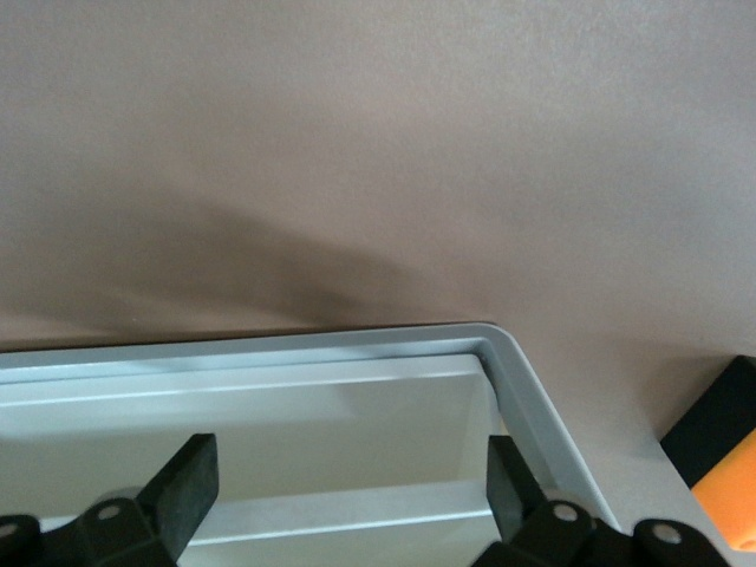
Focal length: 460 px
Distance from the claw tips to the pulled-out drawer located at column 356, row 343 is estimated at 5.5 cm.
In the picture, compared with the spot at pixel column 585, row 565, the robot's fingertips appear higher.
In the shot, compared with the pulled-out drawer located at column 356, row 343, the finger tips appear lower.
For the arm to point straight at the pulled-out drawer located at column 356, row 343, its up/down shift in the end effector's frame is 3.4 cm up.
